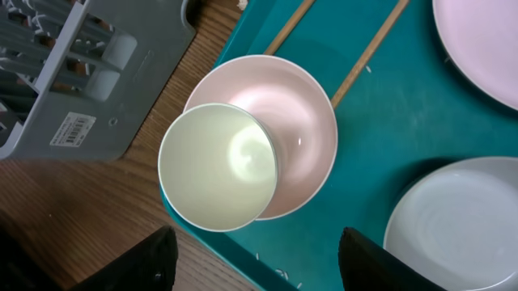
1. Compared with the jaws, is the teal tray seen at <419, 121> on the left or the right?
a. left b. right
b
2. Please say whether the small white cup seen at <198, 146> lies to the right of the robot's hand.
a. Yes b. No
b
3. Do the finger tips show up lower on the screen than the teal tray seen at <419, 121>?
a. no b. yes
b
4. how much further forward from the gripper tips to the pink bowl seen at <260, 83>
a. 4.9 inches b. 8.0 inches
a
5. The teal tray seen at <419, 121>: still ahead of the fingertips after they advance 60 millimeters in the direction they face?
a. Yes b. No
a
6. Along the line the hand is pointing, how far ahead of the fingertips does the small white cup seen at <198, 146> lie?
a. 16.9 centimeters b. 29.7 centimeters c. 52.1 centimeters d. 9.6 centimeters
d
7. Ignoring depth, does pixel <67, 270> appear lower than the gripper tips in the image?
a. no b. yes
b
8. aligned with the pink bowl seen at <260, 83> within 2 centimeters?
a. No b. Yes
a
